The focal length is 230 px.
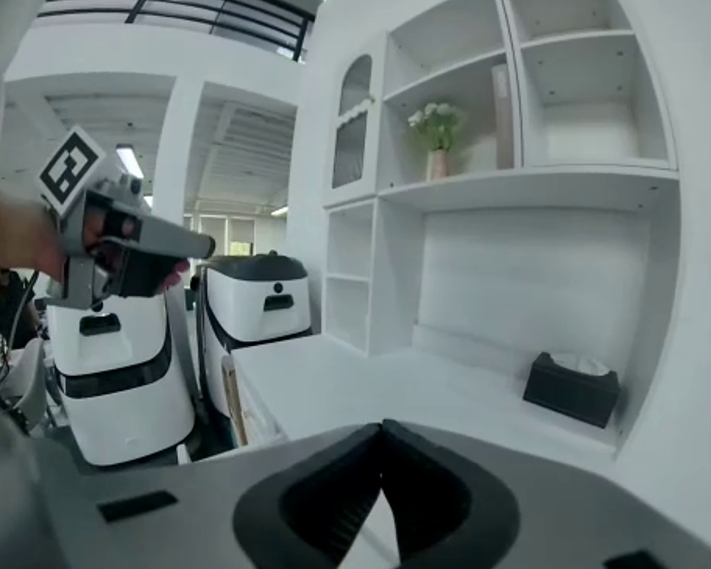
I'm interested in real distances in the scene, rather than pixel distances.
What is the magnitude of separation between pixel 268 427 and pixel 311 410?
12.6 cm

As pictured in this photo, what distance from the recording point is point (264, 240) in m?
6.358

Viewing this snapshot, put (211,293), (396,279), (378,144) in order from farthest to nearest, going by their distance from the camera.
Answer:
(211,293)
(396,279)
(378,144)

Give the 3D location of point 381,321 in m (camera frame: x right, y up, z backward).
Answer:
(0.082, -0.120, -0.746)

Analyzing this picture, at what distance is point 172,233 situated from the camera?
191 mm

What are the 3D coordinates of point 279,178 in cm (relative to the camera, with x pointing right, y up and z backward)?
(-129.4, 180.2, -383.8)

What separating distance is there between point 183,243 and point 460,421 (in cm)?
52.9

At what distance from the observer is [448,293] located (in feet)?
2.506

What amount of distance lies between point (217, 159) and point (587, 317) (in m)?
3.962

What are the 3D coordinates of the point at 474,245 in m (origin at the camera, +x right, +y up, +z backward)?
(0.372, 0.129, -0.683)

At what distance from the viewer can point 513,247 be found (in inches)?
22.95

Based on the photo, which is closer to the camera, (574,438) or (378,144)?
(574,438)

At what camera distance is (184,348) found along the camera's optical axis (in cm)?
136.2

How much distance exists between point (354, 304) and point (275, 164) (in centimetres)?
310.0

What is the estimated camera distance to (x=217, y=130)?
214.4cm

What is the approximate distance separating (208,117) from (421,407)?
2.842 metres

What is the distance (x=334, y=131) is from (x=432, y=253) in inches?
23.23

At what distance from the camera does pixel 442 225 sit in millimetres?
778

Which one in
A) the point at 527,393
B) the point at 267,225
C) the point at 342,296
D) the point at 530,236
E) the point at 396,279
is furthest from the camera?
the point at 267,225

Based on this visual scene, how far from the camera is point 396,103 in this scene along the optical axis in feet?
2.123

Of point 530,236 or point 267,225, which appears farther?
point 267,225

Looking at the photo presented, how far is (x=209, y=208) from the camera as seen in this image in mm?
5274

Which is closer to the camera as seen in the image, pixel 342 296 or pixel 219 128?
pixel 342 296
